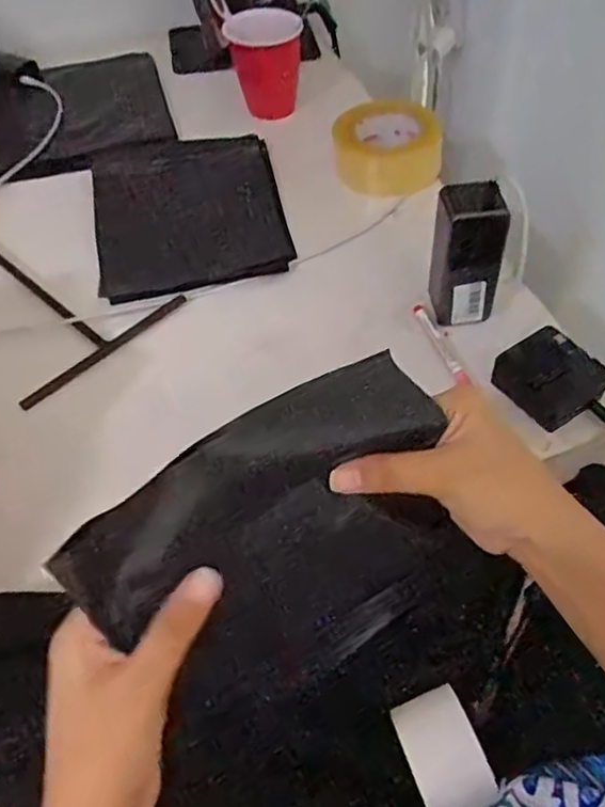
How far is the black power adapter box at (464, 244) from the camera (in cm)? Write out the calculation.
Endpoints: (476, 181), (459, 325)
Actual span ≈ 13.2 cm
Span in the image = √((476 - 459)² + (325 - 181)²) = 145 px
Focal length ≈ 680 px
Distance from the camera = focal length · actual span / span in the image = 680 · 13.2 / 145 = 61.9 cm
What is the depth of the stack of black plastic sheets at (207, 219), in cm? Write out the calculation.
Endpoints: (95, 232), (279, 194)
Actual span ≈ 21.3 cm
Span in the image = √((279 - 95)² + (232 - 194)²) = 188 px
Distance from the camera = focal length · actual span / span in the image = 680 · 21.3 / 188 = 77.0 cm
